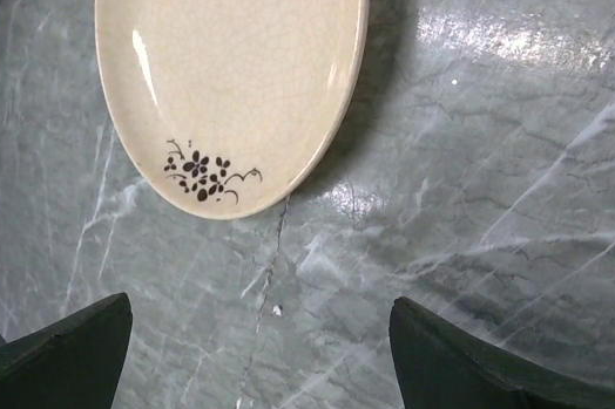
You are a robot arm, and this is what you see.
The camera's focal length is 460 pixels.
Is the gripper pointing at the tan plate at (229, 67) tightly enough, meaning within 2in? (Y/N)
Y
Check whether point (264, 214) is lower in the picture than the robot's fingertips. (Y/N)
N
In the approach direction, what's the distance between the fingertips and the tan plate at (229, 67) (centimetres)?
10.3
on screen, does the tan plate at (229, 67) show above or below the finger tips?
above
